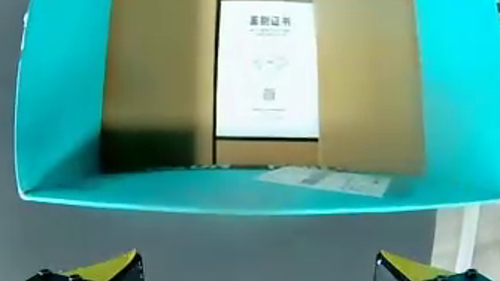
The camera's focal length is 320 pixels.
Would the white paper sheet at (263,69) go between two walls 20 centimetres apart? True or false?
true
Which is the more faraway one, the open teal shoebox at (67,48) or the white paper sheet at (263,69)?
the white paper sheet
